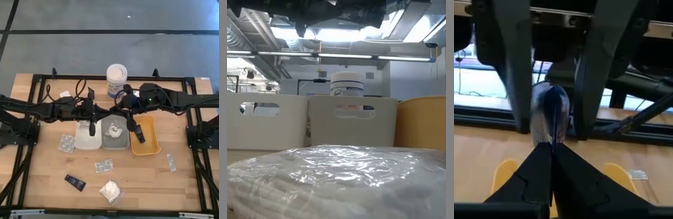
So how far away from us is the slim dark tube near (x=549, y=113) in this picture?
approx. 11.5cm
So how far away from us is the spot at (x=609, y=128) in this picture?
approx. 63.0cm
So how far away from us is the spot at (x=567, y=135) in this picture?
approx. 61.3cm
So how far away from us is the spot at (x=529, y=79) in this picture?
approx. 10.4cm
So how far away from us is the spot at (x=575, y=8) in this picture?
approx. 14.9cm
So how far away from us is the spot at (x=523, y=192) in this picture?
approx. 6.3cm
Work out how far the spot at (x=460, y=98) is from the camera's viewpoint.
approx. 70.6cm
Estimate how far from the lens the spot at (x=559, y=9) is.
approx. 14.8cm
